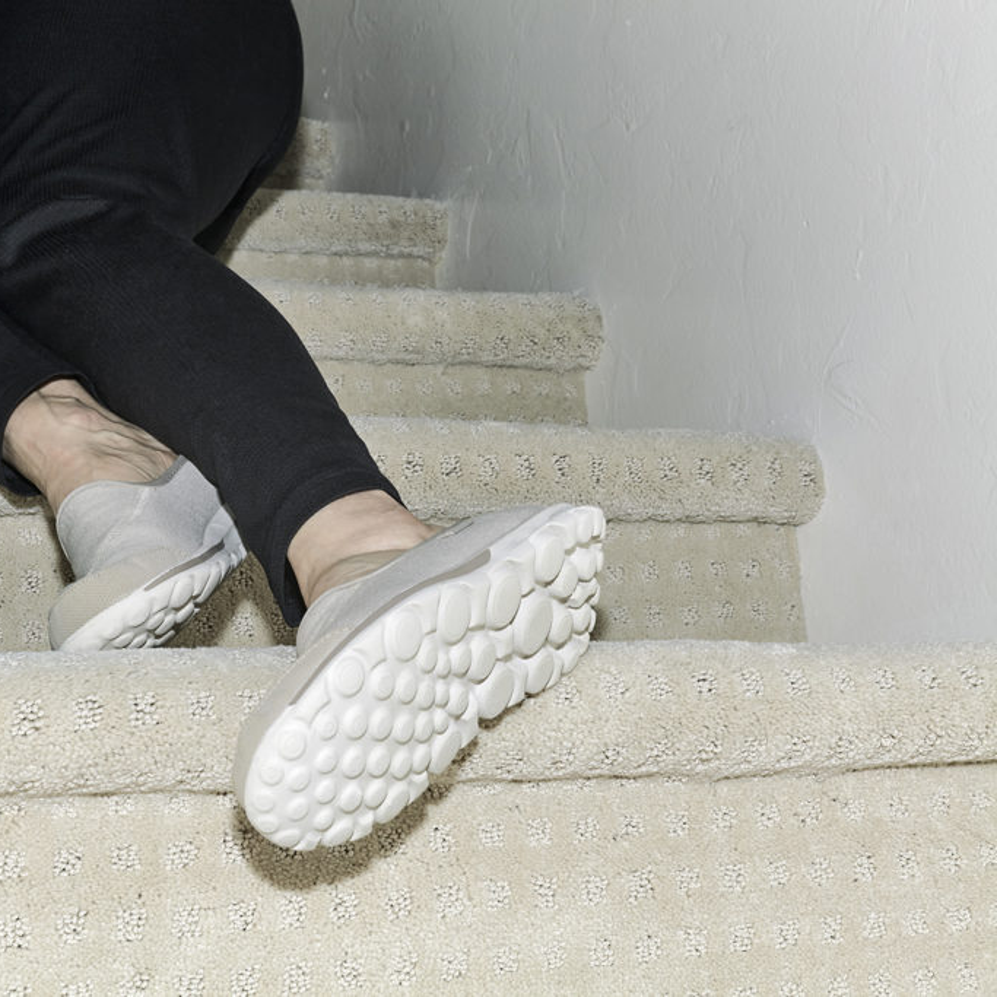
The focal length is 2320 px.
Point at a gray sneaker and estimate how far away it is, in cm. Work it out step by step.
Position in the image: (416, 670)
Opposite edges: (248, 816), (602, 511)
Size in the image = sqrt((602 - 248)^2 + (816 - 511)^2) = 467 px
True size ≈ 24.8 cm
Depth = focal length * true size / size in the image = 2320 * 24.8 / 467 = 123.2 cm
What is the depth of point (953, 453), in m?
1.610
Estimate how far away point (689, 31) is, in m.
1.884
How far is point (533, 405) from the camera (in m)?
2.060
